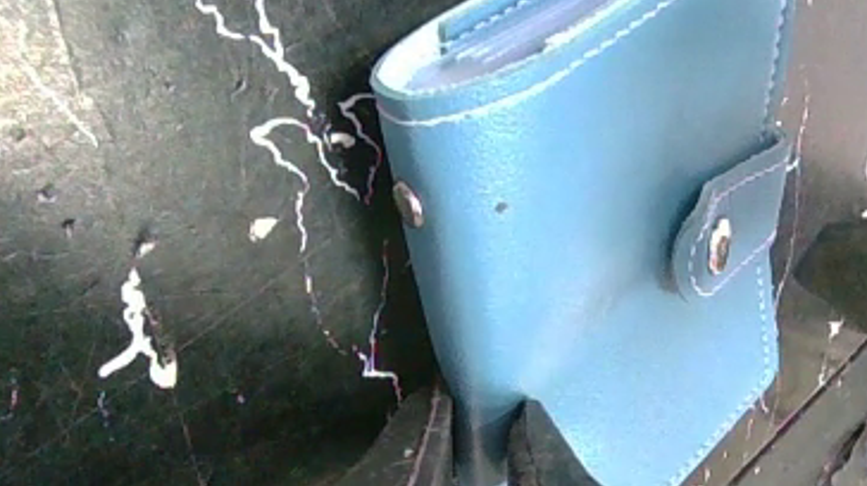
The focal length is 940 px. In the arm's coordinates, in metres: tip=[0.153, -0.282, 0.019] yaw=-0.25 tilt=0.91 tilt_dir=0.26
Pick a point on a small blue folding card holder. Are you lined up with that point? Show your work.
Small blue folding card holder: at (589, 151)
Going straight down, the gripper lands at: (446, 403)
Gap right in the image: about 0.008 m
Gap up in the image: about 0.045 m
Image right, in the arm's axes = (cos(yaw), sin(yaw)) = (cos(-0.25), sin(-0.25)) = (0.969, -0.247)
Image up, in the arm's axes = (-sin(yaw), cos(yaw)) = (0.247, 0.969)
Move = gap right * image right + gap up * image up = 0.008 * (0.969, -0.247) + 0.045 * (0.247, 0.969) = (0.019, 0.042) m
Target = tip + move = (0.153, -0.282) + (0.019, 0.042) = (0.172, -0.240) m
Length of the move = sqrt(0.019^2 + 0.042^2) = 0.046 m
Lined up (within 0.02 m)? 0.046 >= 0.02, so no
